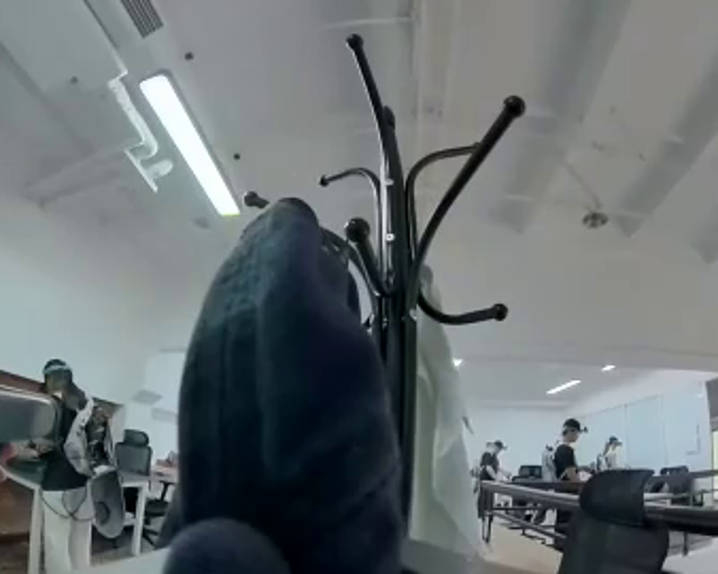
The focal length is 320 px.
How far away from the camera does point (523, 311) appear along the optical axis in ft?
10.594

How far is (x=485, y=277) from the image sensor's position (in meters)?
3.405

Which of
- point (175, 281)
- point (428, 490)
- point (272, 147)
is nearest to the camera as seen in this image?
point (428, 490)

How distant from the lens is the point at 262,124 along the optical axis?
2353 millimetres

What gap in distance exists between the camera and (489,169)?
9.285ft

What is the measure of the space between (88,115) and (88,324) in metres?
1.842

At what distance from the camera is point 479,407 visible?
205.28 inches

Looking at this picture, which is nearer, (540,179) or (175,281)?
(540,179)

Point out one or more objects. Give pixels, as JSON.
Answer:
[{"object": "bag", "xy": [287, 449]}]

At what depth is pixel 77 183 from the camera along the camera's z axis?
6.025ft

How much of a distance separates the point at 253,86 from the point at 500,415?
5601 millimetres

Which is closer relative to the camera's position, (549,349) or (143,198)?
(143,198)

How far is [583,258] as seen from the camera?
3389 millimetres

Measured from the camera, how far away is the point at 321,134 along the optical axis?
250.4 cm

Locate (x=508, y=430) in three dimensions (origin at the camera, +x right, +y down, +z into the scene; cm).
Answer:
(263.3, 228.7, 499.0)

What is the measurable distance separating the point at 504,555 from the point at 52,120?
3.894 m

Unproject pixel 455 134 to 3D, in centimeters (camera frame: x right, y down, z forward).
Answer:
(77.0, -119.9, 254.2)

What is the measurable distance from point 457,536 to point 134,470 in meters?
3.405
